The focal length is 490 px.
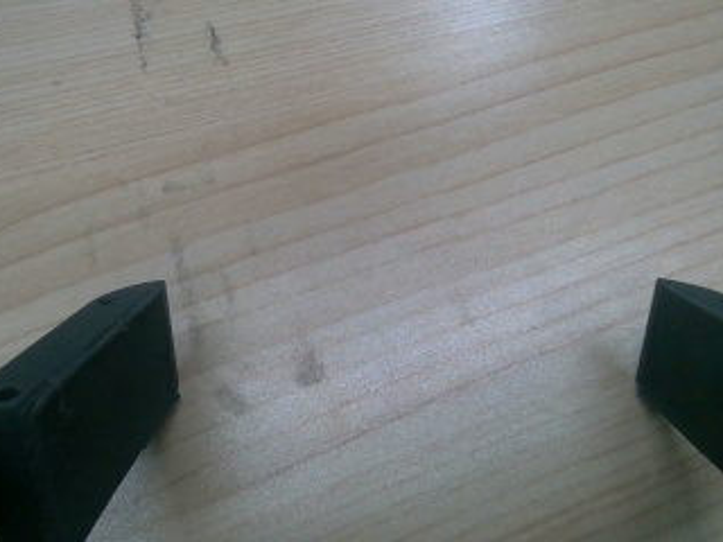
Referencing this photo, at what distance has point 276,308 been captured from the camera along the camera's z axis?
0.107 metres

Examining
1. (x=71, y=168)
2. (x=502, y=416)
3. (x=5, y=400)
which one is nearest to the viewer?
(x=5, y=400)

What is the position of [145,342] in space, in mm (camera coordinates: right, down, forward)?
(-34, 11, 77)

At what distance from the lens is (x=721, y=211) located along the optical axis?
0.120 m

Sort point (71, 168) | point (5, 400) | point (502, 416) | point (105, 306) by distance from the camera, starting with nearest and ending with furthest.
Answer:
point (5, 400) < point (105, 306) < point (502, 416) < point (71, 168)

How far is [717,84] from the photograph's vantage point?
13.8cm

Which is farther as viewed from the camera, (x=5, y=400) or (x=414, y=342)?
(x=414, y=342)

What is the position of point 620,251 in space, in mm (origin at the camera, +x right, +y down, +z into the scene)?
(60, -4, 115)

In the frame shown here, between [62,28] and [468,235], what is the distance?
135mm

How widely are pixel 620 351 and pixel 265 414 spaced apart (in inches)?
2.96

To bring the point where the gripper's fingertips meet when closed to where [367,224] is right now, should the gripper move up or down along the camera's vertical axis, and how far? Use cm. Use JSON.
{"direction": "up", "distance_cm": 1.9}

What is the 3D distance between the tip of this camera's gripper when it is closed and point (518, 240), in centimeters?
3.2

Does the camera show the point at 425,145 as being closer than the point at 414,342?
No

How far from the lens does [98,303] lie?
3.06 inches

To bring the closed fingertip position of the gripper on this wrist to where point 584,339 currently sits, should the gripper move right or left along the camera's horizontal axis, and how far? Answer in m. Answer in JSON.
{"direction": "right", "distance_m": 0.040}

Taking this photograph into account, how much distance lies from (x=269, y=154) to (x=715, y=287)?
0.359 ft

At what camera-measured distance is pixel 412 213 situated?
11.8 cm

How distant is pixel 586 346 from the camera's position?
4.12 inches

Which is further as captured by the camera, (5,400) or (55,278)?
(55,278)

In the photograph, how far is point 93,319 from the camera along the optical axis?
72mm

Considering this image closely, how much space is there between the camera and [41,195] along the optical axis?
0.119 meters

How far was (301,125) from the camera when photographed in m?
0.130

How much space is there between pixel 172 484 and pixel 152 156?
7.9cm

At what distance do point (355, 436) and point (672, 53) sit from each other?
141 mm

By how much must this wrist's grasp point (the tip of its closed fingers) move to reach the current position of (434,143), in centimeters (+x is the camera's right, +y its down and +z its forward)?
(1.1, -4.1, 1.4)

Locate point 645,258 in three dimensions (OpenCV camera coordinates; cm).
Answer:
(6.6, -0.3, 11.4)

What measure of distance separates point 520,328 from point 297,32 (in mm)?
106
